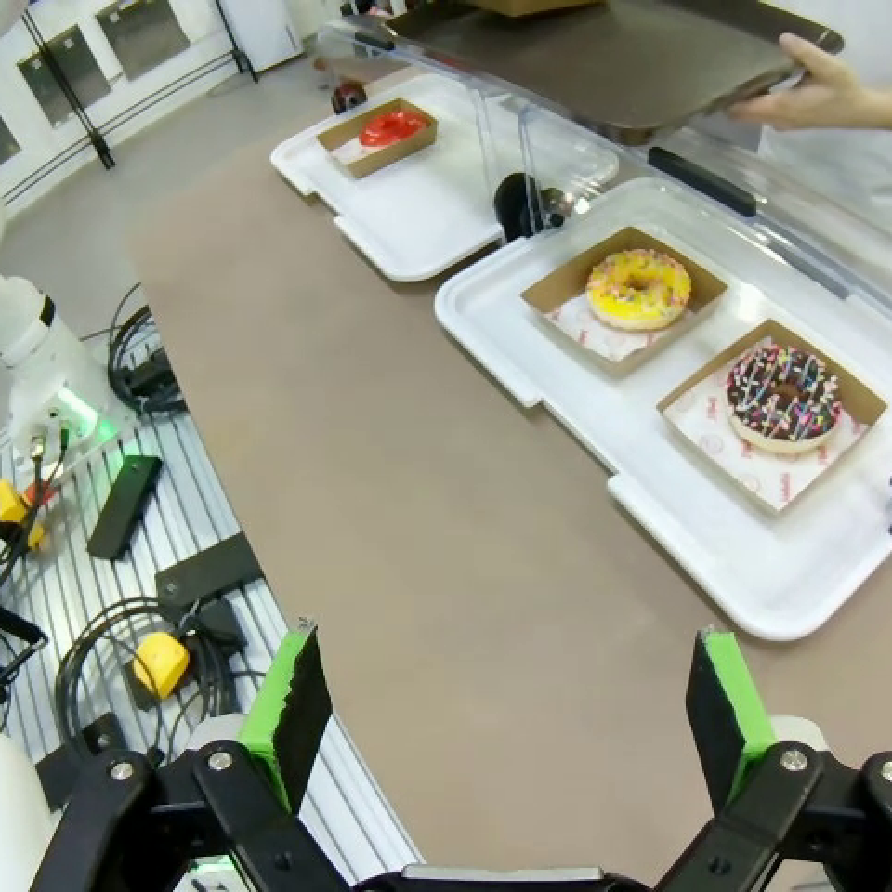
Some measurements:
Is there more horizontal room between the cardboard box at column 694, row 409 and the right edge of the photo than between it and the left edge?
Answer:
No.
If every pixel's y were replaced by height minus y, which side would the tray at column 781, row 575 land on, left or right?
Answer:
Right.
